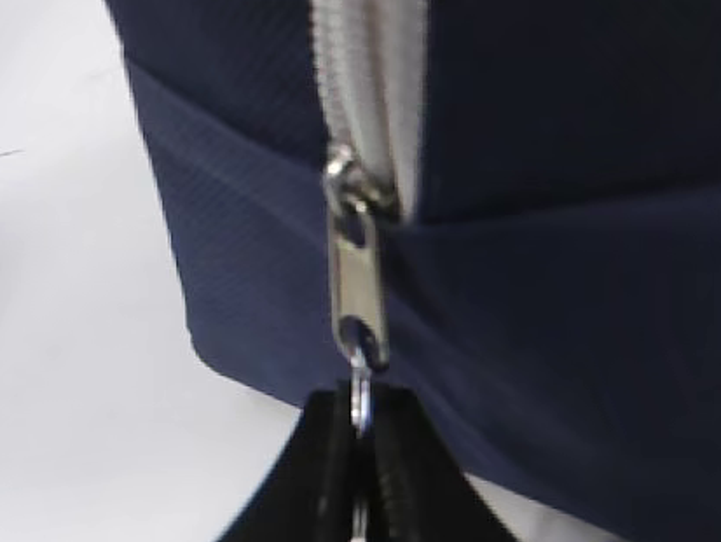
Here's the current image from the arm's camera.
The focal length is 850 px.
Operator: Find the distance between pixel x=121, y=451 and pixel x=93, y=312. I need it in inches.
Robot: 1.8 inches
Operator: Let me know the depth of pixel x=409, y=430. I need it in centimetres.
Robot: 10.3 centimetres
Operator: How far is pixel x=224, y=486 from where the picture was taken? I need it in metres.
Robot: 0.185 metres
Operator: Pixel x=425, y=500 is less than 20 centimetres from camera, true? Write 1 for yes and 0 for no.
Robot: 1
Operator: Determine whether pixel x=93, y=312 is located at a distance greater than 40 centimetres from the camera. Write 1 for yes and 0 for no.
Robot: 0
